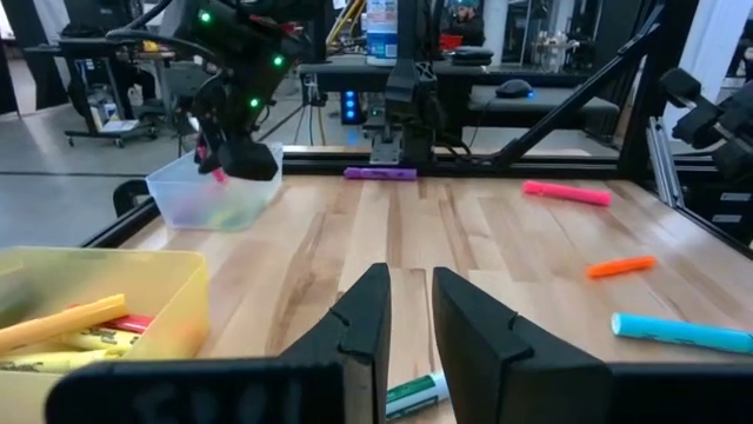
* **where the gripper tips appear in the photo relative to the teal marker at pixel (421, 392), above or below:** above
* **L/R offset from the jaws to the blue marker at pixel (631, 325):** right 8 inches
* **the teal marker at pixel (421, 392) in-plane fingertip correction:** right 1 inch / down 6 inches
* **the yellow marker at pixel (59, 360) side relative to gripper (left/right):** left
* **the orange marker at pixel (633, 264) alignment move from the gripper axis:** right 10 inches; down 5 inches
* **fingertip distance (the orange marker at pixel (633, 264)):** 15 inches
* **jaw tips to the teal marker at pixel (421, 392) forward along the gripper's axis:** 4 inches
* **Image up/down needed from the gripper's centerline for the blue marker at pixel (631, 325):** down
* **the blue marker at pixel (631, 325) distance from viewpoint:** 12 inches
